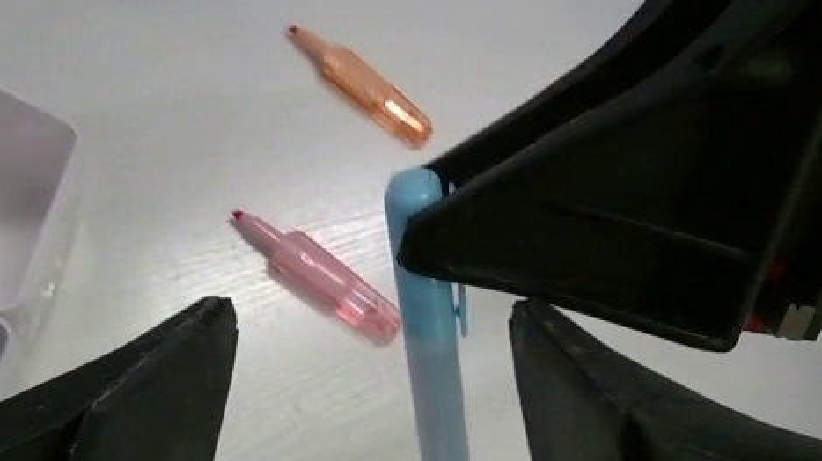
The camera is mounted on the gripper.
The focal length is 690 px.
**Which is nearer to the camera, would you say: the blue marker near (x=430, y=314) or the pink marker near (x=300, y=261)?**
The blue marker

**Check the length of the pink marker near (x=300, y=261).**
4.5in

**Does the pink marker near (x=300, y=261) measure less than 2in from side to side?**
Yep

**Depth reading at the translucent orange marker near (x=363, y=85)?**
18.0in

